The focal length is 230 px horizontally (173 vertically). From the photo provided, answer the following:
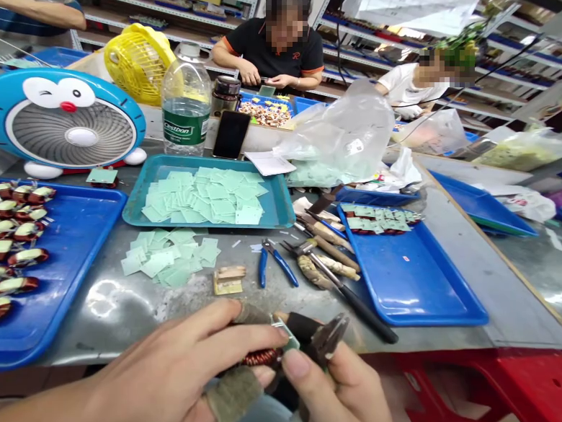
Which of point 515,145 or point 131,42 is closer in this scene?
point 131,42

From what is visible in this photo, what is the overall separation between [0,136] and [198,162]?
34.3 cm

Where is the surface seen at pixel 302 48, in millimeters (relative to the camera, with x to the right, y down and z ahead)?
(99, -993, 953)

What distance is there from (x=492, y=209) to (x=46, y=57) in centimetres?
172.2

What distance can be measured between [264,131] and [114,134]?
1.206 feet

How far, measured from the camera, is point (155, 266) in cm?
37.0

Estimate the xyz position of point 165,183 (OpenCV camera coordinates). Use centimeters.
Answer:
(-25.9, -8.0, 47.1)

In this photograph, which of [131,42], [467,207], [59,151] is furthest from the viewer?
[467,207]

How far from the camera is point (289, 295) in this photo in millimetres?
446

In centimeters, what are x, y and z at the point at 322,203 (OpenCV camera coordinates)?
(9.1, -2.7, 54.8)

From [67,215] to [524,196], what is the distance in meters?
1.359

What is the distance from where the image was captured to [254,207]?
509mm

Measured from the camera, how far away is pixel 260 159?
574 millimetres

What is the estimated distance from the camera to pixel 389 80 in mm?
1205

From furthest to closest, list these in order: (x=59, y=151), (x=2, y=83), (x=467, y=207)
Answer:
1. (x=467, y=207)
2. (x=59, y=151)
3. (x=2, y=83)

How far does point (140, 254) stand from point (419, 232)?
66.8 centimetres

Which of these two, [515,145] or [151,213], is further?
[515,145]

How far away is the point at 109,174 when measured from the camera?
16.03 inches

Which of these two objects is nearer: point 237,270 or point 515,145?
point 237,270

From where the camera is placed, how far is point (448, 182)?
88.5 centimetres

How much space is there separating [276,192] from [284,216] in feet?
0.306

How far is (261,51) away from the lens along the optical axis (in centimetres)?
94.9

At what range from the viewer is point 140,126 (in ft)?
1.321
